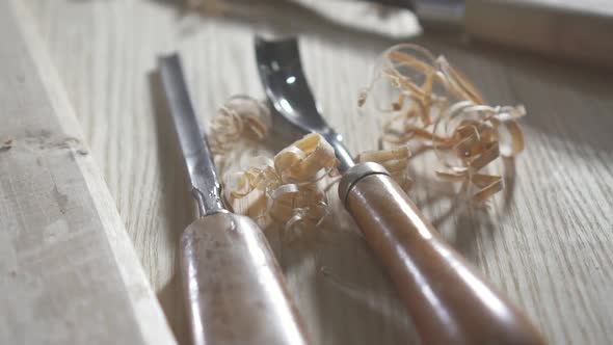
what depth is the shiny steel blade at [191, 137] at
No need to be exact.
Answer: The distance between the camera and the shiny steel blade at [191, 137] comes out to 0.39 m.
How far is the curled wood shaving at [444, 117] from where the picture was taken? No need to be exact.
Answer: The scene depth at the curled wood shaving at [444, 117] is 0.41 m.
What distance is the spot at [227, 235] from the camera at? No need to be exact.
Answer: Along the camera's viewing axis, the spot at [227, 235] is 0.33 m out.
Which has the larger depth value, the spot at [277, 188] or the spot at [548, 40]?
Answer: Of the spot at [277, 188] and the spot at [548, 40], the one sitting further away is the spot at [548, 40].
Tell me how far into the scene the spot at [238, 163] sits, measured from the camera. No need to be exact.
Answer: The distance between the lens and the spot at [238, 163] is 0.40 m.
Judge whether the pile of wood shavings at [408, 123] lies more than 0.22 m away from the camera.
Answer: yes
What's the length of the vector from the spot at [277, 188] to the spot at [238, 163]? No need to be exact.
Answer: The spot at [238, 163] lies at a distance from the spot at [277, 188] of about 0.04 m.
